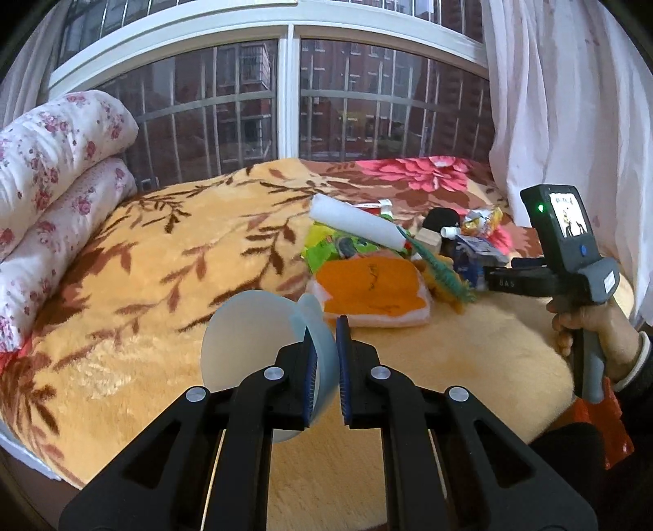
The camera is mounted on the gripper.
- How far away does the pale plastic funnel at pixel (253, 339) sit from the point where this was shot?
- 10.5 centimeters or so.
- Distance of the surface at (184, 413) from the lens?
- I'd estimate 5.4 centimeters.
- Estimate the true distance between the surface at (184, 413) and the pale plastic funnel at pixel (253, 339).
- Around 5.2 centimeters, point to point.
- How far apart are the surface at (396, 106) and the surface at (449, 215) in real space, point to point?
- About 57.3 centimeters apart.
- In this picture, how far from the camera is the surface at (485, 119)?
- The surface at (485, 119) sits about 74.9 centimeters away.
